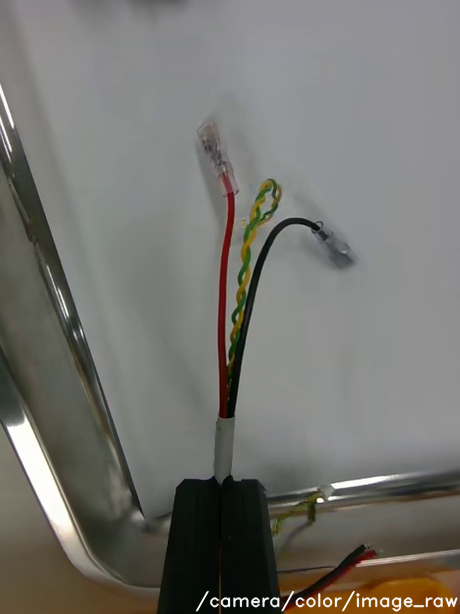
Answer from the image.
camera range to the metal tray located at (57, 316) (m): 0.14
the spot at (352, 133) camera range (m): 0.12
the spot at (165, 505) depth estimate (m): 0.17
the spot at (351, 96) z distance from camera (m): 0.12
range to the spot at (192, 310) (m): 0.14
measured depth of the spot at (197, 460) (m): 0.17
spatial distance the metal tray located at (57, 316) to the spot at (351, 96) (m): 0.12
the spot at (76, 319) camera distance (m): 0.14
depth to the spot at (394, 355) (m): 0.15
